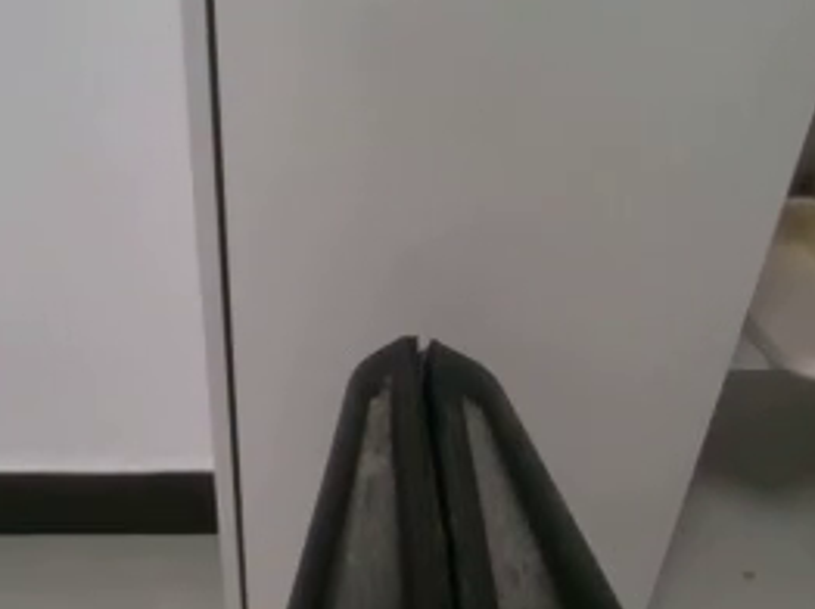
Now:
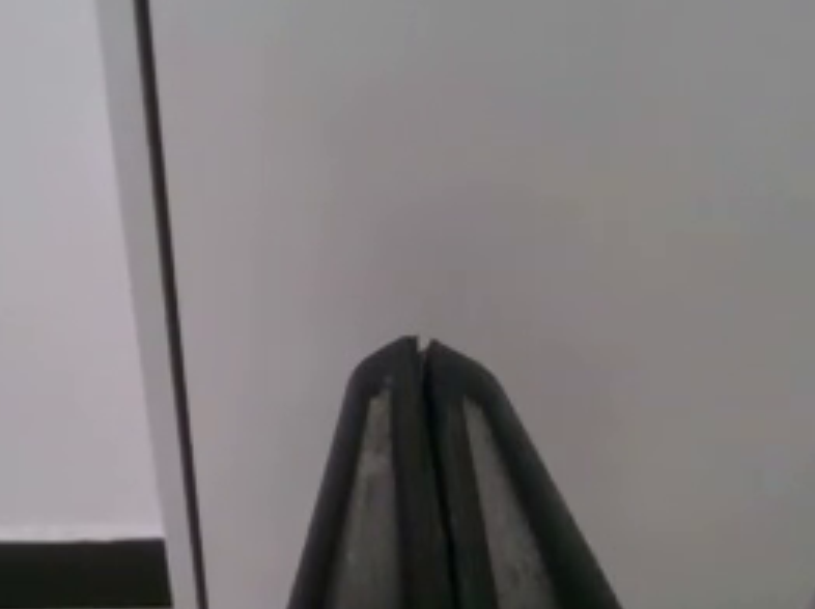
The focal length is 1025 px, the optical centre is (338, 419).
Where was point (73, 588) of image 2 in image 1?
[116, 512]
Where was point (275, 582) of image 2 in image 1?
[299, 457]
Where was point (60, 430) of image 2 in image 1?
[112, 374]
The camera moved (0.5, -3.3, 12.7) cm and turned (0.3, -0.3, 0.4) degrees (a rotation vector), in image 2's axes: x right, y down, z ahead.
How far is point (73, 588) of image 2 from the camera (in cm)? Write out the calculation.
In image 1: (116, 512)
Lens distortion: small
Corrected for the turn = (116, 512) rotated by (-0.3, 0.3, -0.4) degrees = (122, 519)
Parallax in y = 519 - 588 = -69 px
Pixels from centre = 519 - 419 = 100 px
Depth = (focal length * move down - pixels from centre * move ahead) / parallax = (1025 * (-3.3) - 100 * 12.7) / (-69) = (-3382.5 - 1270) / (-69) = -4652.5 / (-69) = 67.4 cm
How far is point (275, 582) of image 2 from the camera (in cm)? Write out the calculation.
In image 1: (299, 457)
Lens distortion: small
Corrected for the turn = (299, 457) rotated by (-0.3, 0.3, -0.4) degrees = (305, 463)
Parallax in y = 463 - 582 = -119 px
Pixels from centre = 463 - 419 = 44 px
Depth = (focal length * move down - pixels from centre * move ahead) / parallax = (1025 * (-3.3) - 44 * 12.7) / (-119) = (-3382.5 - 558.8) / (-119) = -3941.3 / (-119) = 33.1 cm
